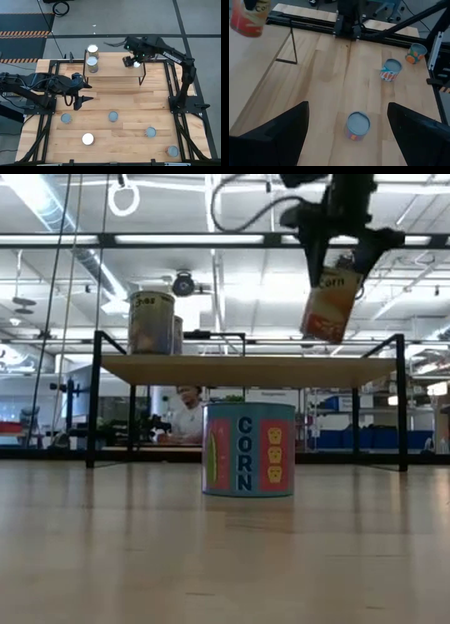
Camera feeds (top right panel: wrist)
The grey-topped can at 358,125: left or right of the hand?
right
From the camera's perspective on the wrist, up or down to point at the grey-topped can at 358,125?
down
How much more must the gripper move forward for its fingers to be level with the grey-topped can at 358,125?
9.3 inches
